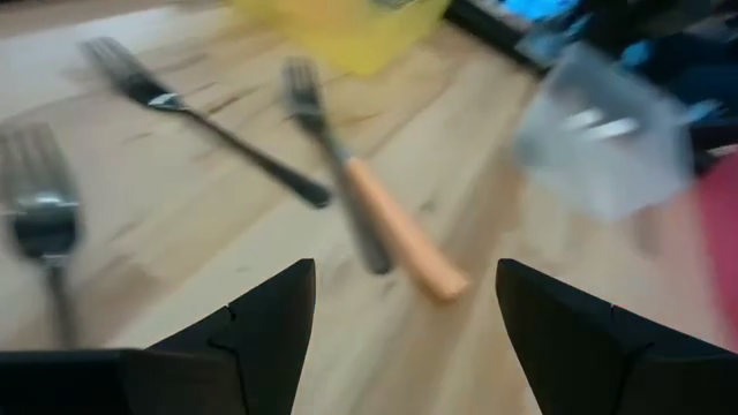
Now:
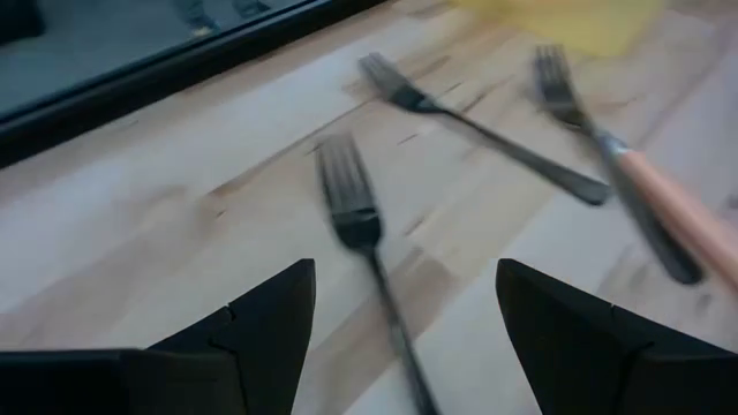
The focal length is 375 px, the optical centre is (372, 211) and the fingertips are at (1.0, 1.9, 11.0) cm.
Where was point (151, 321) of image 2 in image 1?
out of view
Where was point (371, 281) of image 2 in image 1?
[48, 297]
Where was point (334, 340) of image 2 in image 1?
out of view
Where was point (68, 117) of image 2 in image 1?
out of view
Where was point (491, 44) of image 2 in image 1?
[257, 48]
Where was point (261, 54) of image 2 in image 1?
out of view
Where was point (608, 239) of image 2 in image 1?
[322, 238]
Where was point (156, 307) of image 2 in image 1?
out of view
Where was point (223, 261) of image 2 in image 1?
out of view
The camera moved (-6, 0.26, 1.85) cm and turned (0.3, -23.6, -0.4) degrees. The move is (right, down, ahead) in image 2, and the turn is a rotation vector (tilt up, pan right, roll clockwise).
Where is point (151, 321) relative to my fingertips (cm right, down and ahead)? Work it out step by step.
Match in image 1: out of view, so can't triangulate
Depth ≈ 15.8 cm
Right of the camera = (x − centre x) × depth / focal length = (151 − 372) × 15.8 / 375 = -9.3 cm
Down from the camera = (y − centre y) × depth / focal length = (321 − 211) × 15.8 / 375 = 4.6 cm
From the fingertips = (right, down, depth) − fingertips = (-9.3, 4.6, 15.8) − (1.0, 1.9, 11.0) = (-10.3, 2.7, 4.8) cm
Between the fingers? no
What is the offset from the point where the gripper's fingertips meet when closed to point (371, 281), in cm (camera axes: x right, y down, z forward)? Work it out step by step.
Match in image 1: (48, 297)
Lens distortion: small
With the camera's turn undone = (48, 297) rotated by (-0.3, 23.6, 0.4) degrees = (255, 280)
Parallax in x = 255 − 371 = -116 px
Pixels from centre = 255 − 372 = -117 px
Depth = (focal length × move right − pixels from centre × move ahead) / parallax = (375 × (-6) − (-117) × 1.85) / (-116) = (-2250 − (-216.45)) / (-116) = -2033.55 / (-116) = 17.5 cm
Right of the camera = (x − centre x) × depth / focal length = (371 − 372) × 17.5 / 375 = 0.0 cm
Down from the camera = (y − centre y) × depth / focal length = (281 − 211) × 17.5 / 375 = 3.3 cm
From the fingertips = (right, down, depth) − fingertips = (0.0, 3.3, 17.5) − (1.0, 1.9, 11.0) = (-1.0, 1.4, 6.5) cm
Between the fingers? no
